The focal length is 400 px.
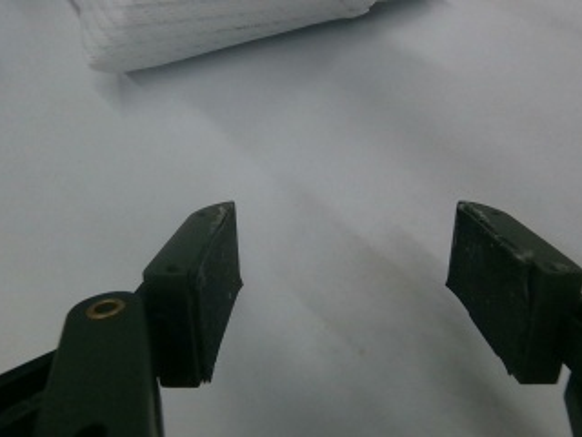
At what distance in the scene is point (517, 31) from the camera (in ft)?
0.495

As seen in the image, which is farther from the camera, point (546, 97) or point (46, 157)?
point (46, 157)

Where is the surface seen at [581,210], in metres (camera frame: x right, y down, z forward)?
(0.093, -0.003, 0.118)

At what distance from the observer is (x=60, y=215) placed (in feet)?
0.515

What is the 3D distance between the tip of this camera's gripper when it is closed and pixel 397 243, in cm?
2.2

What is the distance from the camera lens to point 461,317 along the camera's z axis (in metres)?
0.113

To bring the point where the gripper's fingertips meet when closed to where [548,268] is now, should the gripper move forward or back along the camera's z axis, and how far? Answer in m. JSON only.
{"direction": "back", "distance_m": 0.046}

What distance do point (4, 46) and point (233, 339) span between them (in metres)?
0.189

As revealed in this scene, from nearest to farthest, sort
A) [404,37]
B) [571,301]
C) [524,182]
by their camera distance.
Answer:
[571,301] → [524,182] → [404,37]

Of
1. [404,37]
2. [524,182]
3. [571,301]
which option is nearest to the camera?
[571,301]

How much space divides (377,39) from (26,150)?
0.507ft

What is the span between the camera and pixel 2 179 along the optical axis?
17.0 cm

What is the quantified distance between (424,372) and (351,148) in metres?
0.079

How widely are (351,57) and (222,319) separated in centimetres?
12.5

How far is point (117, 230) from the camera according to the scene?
15.0cm

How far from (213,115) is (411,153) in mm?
80

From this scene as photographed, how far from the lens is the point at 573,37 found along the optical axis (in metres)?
0.145

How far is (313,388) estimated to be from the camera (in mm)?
114

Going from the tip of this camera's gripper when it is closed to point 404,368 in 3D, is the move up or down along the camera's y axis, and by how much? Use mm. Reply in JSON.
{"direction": "down", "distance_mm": 37}

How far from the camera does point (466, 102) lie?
14.3 centimetres

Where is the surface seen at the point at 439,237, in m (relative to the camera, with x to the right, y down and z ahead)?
(0.048, 0.006, 0.124)

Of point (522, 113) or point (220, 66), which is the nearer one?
point (522, 113)

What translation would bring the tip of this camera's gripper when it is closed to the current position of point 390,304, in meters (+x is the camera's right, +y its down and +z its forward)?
(0.012, 0.020, 0.008)

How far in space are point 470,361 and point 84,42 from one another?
0.579 feet

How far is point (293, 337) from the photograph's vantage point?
0.398 ft

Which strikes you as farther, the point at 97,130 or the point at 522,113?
the point at 97,130

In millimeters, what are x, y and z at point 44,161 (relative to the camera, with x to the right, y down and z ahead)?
(-101, -24, 170)
